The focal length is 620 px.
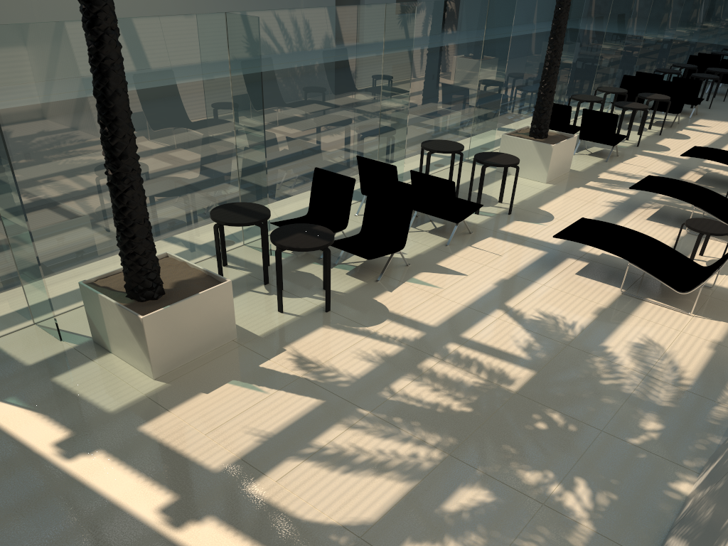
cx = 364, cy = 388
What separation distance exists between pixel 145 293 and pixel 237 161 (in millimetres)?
2826

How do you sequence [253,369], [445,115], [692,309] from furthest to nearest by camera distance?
[445,115] → [692,309] → [253,369]

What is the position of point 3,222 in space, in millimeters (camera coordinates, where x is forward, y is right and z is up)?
(5719, -3322, 1533)

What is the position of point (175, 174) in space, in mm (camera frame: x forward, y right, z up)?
(6970, -2122, 2404)

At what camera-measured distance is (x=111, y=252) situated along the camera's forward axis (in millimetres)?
6732

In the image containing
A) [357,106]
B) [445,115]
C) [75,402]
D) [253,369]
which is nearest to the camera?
[75,402]

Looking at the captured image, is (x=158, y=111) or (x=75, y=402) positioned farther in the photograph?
(x=158, y=111)

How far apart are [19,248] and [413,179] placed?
4894 millimetres

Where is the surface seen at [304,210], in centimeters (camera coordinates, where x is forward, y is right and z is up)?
(886, -85, 254)

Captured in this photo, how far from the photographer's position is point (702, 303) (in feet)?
24.1

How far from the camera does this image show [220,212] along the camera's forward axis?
703 cm

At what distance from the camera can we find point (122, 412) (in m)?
5.26

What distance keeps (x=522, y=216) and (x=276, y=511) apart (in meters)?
6.88

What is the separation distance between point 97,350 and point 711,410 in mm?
5774

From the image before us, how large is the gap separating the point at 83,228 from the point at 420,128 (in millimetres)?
6062

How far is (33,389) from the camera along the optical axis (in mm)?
5474

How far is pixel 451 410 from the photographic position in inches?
215

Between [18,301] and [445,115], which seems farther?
[445,115]

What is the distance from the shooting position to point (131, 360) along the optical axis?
5767 mm

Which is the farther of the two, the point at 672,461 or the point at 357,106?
the point at 357,106

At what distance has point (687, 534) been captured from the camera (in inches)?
147

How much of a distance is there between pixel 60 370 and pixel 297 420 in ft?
7.62

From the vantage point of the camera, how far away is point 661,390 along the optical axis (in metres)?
5.83
